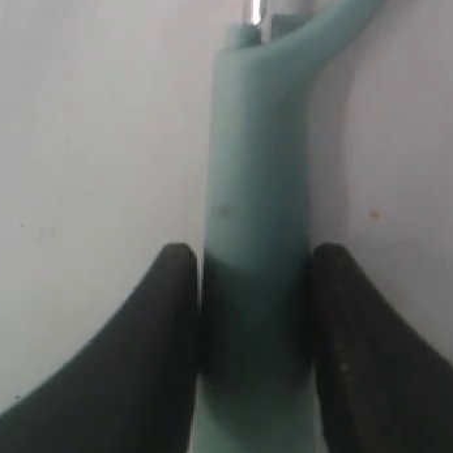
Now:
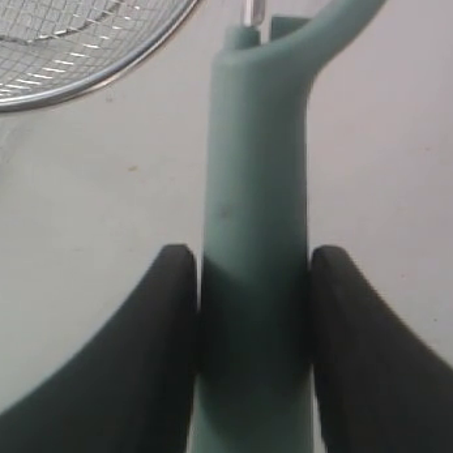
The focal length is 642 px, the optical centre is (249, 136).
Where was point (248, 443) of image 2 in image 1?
moved
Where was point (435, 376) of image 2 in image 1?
on the gripper
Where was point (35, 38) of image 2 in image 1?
out of view
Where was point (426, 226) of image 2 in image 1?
hidden
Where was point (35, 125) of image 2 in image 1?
out of view
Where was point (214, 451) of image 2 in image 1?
moved
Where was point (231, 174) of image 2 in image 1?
moved
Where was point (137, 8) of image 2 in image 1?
out of view
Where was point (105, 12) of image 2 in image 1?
out of view
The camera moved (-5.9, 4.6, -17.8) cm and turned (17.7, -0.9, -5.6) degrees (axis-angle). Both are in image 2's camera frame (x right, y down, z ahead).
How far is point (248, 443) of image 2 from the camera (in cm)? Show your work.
Same point in image 1: it moved, so can't triangulate
Depth ≈ 10.0 cm
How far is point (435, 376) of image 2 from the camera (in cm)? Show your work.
Same point in image 1: it moves with the camera, so can't triangulate
Depth ≈ 7.4 cm
